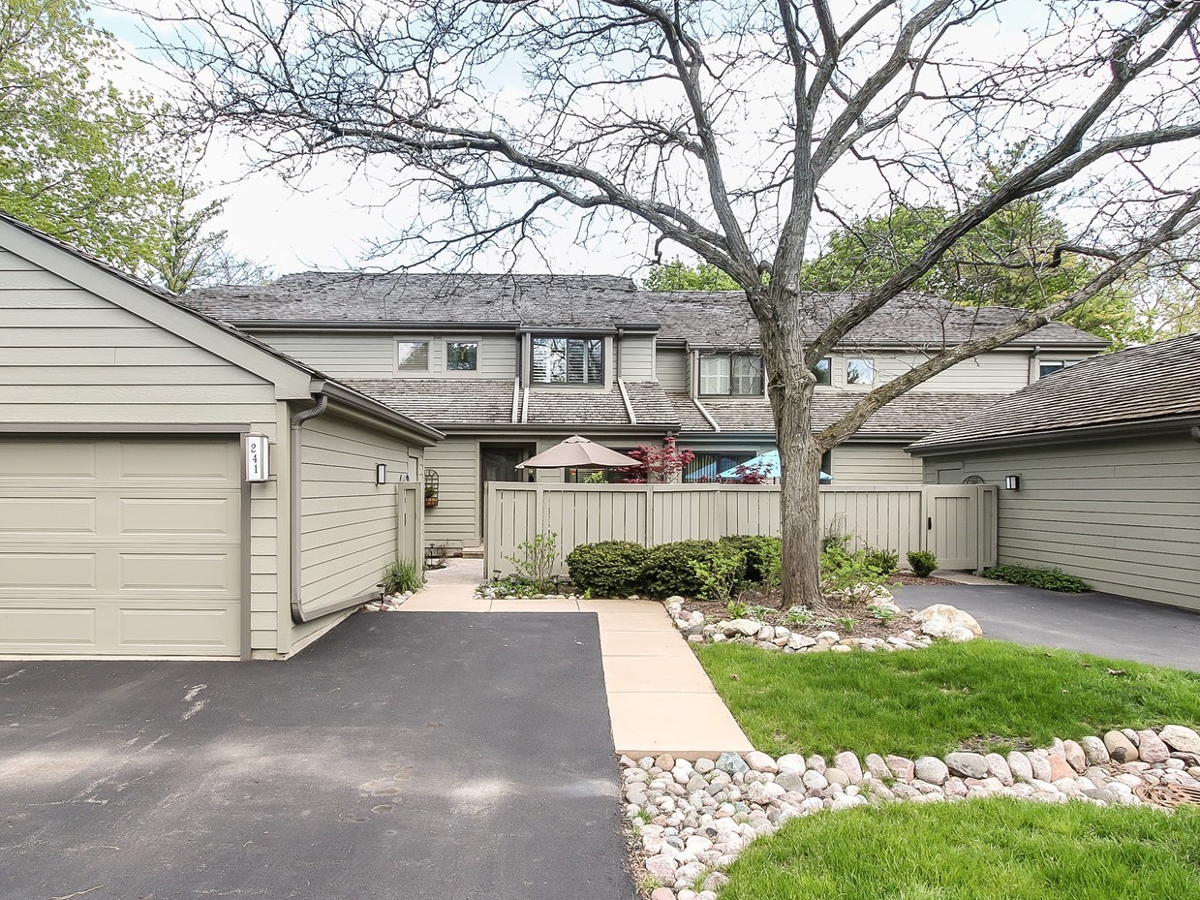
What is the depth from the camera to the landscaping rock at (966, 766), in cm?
392.8
